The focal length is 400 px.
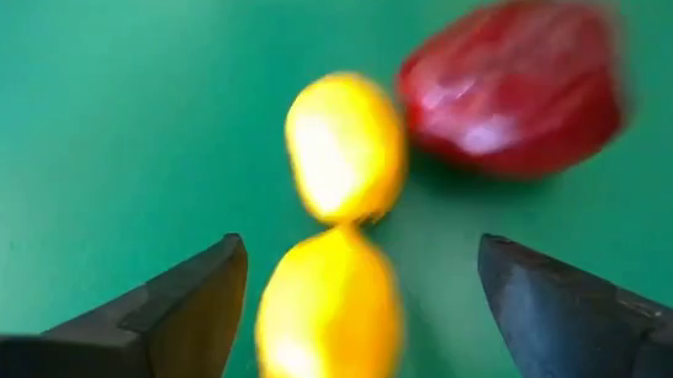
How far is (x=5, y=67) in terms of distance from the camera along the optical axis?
25.0 centimetres

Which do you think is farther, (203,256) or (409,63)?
(409,63)

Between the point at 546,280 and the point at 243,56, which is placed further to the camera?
the point at 243,56

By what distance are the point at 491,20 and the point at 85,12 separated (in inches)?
10.29

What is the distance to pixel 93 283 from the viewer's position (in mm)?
187

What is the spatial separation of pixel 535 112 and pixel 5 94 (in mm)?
297

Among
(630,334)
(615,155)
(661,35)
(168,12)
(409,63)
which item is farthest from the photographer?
(168,12)

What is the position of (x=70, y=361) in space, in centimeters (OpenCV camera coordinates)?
(-3.0, 1.9, 4.4)

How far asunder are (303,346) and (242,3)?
8.64 inches

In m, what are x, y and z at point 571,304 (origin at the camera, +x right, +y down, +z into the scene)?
(0.042, 0.021, 0.072)

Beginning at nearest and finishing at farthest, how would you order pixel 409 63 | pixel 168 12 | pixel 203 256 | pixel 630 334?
pixel 630 334, pixel 203 256, pixel 409 63, pixel 168 12

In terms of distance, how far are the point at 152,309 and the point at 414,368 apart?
12.6cm

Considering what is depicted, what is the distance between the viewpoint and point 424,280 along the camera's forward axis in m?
0.17

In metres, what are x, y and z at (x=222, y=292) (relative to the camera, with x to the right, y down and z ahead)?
(-0.025, 0.022, 0.087)

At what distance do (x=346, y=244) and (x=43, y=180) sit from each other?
181 mm

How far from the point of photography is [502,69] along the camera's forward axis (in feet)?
0.48

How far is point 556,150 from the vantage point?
14.9 cm

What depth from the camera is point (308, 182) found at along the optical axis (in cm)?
16.1

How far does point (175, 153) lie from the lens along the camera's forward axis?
212 mm

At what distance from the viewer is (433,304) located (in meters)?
0.17

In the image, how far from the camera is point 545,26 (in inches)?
5.72

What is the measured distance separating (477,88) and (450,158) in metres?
0.03

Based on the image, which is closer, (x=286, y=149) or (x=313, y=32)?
(x=286, y=149)
